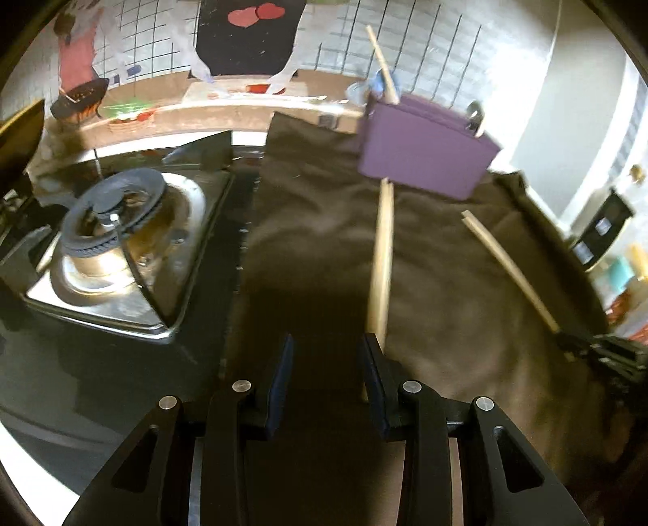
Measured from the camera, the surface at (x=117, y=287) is 13.6 centimetres away.
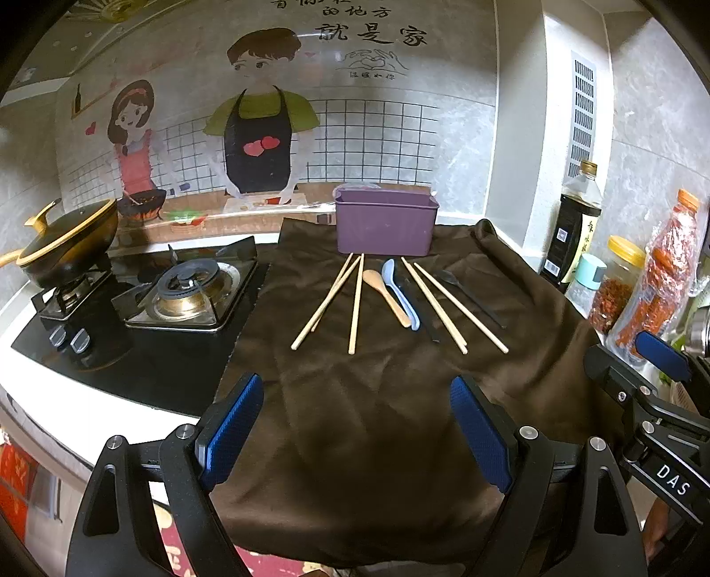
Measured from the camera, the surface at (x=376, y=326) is 35.0 centimetres away.
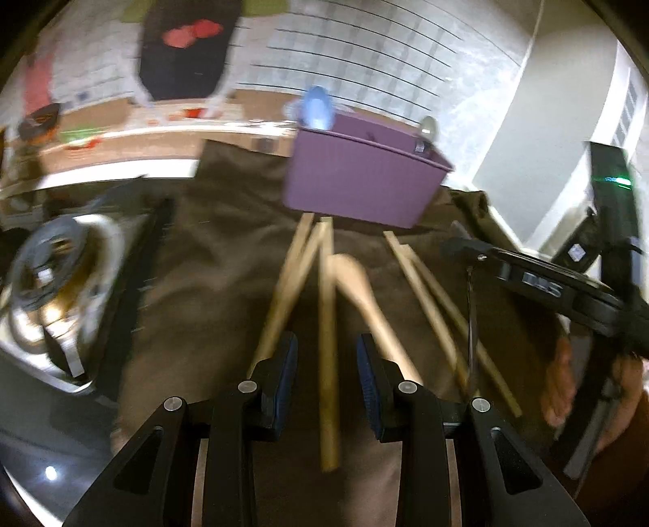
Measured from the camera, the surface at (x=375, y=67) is 26.7 centimetres away.
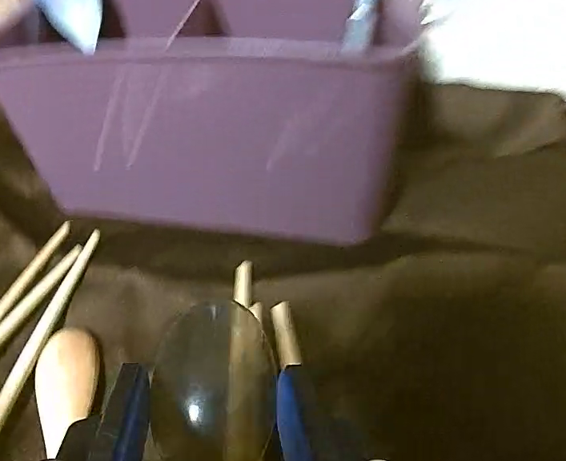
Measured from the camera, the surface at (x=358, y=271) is 21.4 centimetres away.
